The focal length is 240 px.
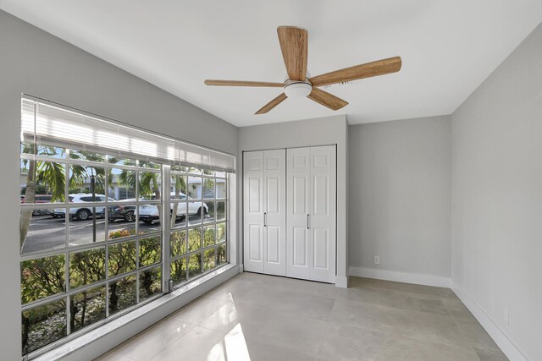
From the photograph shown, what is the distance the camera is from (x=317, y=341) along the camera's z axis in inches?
92.0

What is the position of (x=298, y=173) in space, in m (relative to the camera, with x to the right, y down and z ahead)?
(0.46, -0.11, 4.01)

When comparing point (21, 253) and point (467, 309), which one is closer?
point (21, 253)

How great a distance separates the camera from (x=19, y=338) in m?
1.62

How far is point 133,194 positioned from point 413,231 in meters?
4.02

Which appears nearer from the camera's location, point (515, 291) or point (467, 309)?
point (515, 291)

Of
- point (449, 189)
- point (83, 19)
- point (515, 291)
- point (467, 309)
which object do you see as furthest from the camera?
point (449, 189)

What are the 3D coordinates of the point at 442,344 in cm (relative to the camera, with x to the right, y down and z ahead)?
(162, 155, 229)

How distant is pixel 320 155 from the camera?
3.88 meters

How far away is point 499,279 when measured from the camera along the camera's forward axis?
2291 mm

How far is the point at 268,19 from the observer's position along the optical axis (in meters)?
1.63

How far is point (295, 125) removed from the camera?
4.00 meters

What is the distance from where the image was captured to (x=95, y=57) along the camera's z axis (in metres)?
2.10

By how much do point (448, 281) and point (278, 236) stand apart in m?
2.67

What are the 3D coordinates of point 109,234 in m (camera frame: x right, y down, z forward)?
(-1.58, 0.53, 2.37)

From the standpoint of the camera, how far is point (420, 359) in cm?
208

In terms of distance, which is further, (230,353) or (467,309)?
(467,309)

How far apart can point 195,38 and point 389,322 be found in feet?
11.0

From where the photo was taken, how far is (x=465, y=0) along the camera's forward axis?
4.83 ft

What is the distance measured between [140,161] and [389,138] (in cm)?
369

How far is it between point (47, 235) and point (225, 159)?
2518mm

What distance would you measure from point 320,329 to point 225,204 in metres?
2.47

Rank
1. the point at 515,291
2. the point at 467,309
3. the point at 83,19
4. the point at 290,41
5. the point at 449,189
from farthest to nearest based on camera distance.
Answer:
the point at 449,189 > the point at 467,309 > the point at 515,291 > the point at 83,19 > the point at 290,41
